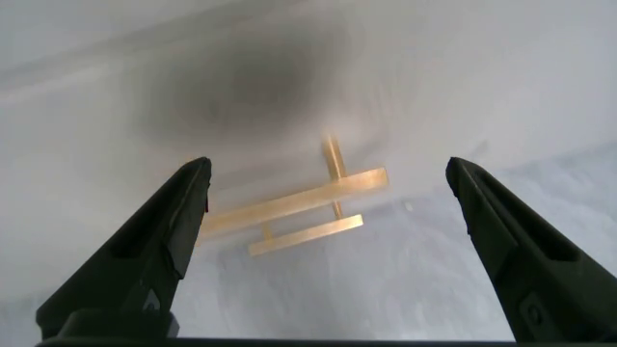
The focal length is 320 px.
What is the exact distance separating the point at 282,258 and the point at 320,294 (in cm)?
10.1

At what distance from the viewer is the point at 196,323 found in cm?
62.9

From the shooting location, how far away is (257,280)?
0.633m

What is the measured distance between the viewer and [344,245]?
0.630 meters

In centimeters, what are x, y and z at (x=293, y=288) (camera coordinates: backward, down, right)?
(-62.2, 22.6, -2.5)

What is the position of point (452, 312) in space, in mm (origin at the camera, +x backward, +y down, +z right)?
(-576, 255, 270)

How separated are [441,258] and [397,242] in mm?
86

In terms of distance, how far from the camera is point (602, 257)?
1.903 feet

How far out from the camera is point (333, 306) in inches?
23.73

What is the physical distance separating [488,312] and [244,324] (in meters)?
0.457

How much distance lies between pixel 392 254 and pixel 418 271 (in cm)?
5.6

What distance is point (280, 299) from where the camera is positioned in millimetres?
619

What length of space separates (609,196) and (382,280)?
47.1cm

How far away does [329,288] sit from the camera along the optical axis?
2.011 feet

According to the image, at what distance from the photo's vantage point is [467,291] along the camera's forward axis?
1.916 feet

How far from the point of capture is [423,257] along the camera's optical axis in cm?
60.9

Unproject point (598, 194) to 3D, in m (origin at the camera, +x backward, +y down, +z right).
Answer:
(-0.606, 0.038, 0.570)
